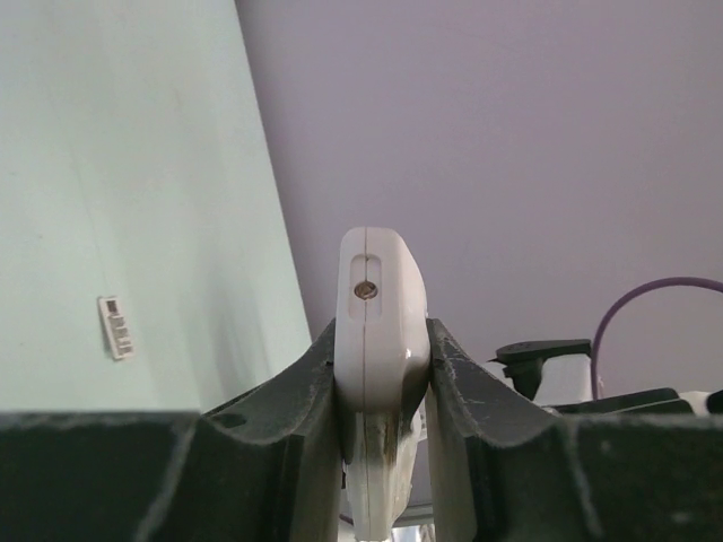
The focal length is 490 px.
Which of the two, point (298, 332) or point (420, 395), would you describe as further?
point (298, 332)

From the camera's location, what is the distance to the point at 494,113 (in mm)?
791

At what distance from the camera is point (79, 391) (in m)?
0.401

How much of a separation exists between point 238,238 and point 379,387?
0.632 m

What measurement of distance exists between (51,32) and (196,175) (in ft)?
0.692

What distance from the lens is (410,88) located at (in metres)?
0.823

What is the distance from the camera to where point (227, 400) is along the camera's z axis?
0.586 m

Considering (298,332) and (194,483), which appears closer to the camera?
(194,483)

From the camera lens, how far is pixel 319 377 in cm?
9.8

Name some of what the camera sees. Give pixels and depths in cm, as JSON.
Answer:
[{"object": "remote", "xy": [377, 328], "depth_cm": 10.1}]

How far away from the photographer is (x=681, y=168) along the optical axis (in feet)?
2.372

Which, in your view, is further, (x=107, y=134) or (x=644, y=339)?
(x=644, y=339)

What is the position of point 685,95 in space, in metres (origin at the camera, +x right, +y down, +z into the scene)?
(0.504, -0.274, 0.718)

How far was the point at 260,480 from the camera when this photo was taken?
4.9 cm

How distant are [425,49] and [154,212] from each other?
0.534m

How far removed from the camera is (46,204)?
413 mm

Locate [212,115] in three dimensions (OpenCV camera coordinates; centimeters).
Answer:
(-21.1, -22.2, 70.7)

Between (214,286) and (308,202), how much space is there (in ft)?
1.016
